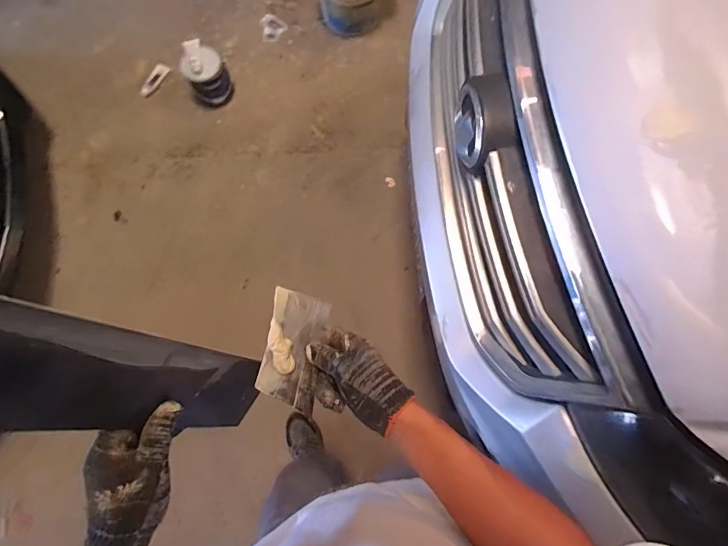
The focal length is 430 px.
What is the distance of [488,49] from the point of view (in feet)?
2.29

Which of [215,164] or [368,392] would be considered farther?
[215,164]

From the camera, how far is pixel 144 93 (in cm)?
159.8

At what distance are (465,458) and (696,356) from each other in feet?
0.95

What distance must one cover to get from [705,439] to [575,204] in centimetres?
30.7

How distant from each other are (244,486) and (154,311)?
593 millimetres

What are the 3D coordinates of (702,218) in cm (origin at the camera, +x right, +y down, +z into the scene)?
(38.6, -6.3, 48.5)

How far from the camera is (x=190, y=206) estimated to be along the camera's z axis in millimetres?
1503

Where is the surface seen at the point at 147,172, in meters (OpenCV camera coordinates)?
(-0.771, -0.360, 1.517)

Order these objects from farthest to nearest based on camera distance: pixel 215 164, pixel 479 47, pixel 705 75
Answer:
pixel 215 164
pixel 479 47
pixel 705 75

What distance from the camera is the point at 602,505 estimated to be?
0.58 m

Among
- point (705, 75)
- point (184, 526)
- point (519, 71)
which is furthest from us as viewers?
point (184, 526)

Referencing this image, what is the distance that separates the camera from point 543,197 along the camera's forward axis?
1.999 feet

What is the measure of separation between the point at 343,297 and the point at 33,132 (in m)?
1.14

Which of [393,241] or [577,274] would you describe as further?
[393,241]

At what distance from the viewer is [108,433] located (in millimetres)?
344

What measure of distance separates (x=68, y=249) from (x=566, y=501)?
151.3cm

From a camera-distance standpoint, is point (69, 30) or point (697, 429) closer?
point (697, 429)

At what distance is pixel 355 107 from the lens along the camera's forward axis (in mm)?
1656

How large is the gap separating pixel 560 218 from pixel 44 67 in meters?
1.76

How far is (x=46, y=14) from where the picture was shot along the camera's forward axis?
63.67 inches

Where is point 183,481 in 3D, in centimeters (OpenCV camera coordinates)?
(-49.1, 56.7, 115.7)

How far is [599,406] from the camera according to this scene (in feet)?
1.94
